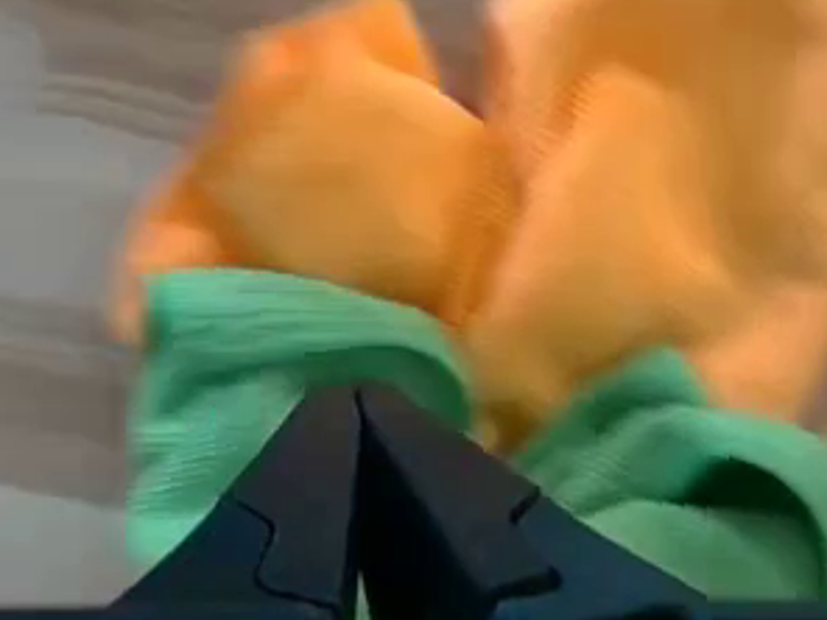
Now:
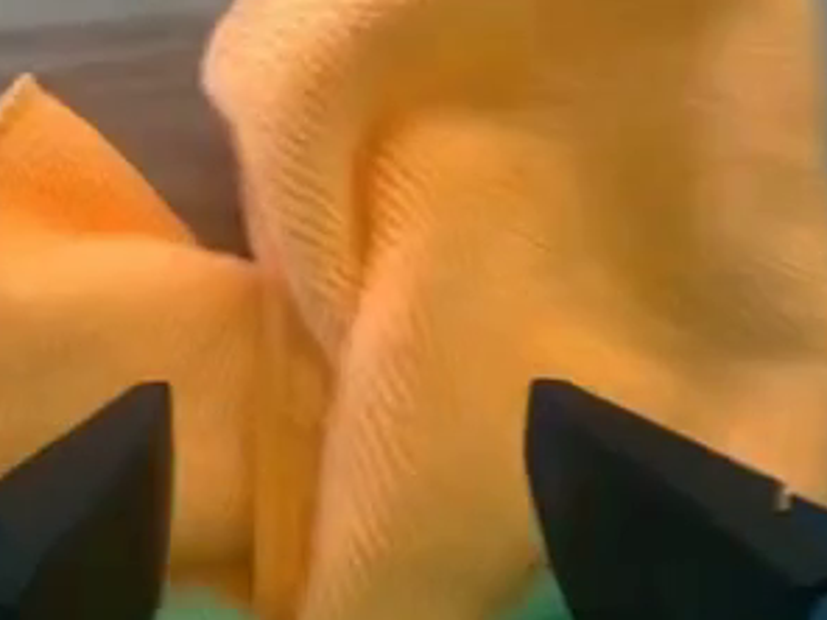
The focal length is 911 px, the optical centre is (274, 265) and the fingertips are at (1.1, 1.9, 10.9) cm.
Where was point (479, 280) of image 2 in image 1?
[623, 173]
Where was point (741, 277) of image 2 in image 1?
[791, 217]
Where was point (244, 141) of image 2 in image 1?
[500, 52]
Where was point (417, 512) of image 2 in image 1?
[552, 304]
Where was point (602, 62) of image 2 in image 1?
[729, 57]
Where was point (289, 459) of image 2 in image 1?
[481, 245]
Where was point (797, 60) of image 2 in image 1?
out of view
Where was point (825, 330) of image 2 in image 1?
out of view
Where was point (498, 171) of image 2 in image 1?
[651, 109]
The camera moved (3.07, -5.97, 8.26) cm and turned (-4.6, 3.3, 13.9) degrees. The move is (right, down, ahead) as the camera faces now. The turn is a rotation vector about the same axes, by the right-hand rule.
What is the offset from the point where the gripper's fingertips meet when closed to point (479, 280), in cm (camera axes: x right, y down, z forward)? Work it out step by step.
In image 1: (623, 173)
Lens distortion: small
With the camera's turn undone = (623, 173) rotated by (4.6, -3.3, -13.9) degrees = (529, 27)
Disparity in y = 27 - 280 = -253 px
Pixels from centre = 27 - 265 = -238 px
Depth = (focal length * move down - pixels from centre * move ahead) / disparity = (911 * (-5.97) - (-238) * 8.26) / (-253) = (-5438.67 - (-1965.88)) / (-253) = -3472.79 / (-253) = 13.7 cm
Right of the camera = (x - centre x) * depth / focal length = (479 - 274) * 13.7 / 911 = 3.1 cm
Down from the camera = (y - centre y) * depth / focal length = (280 - 265) * 13.7 / 911 = 0.2 cm
From the fingertips = (right, down, depth) - fingertips = (3.1, 0.2, 13.7) - (1.1, 1.9, 10.9) = (2.0, -1.7, 2.8) cm
Between the fingers? no
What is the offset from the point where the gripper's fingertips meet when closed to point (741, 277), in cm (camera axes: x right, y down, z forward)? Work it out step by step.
In image 1: (791, 217)
Lens distortion: small
With the camera's turn undone = (791, 217) rotated by (4.6, -3.3, -13.9) degrees = (696, 31)
Disparity in y = 31 - 277 = -246 px
Pixels from centre = 31 - 265 = -234 px
Depth = (focal length * move down - pixels from centre * move ahead) / disparity = (911 * (-5.97) - (-234) * 8.26) / (-246) = (-5438.67 - (-1932.84)) / (-246) = -3505.83 / (-246) = 14.3 cm
Right of the camera = (x - centre x) * depth / focal length = (741 - 274) * 14.3 / 911 = 7.3 cm
Down from the camera = (y - centre y) * depth / focal length = (277 - 265) * 14.3 / 911 = 0.2 cm
From the fingertips = (right, down, depth) - fingertips = (7.3, 0.2, 14.3) - (1.1, 1.9, 10.9) = (6.2, -1.7, 3.4) cm
Between the fingers? no
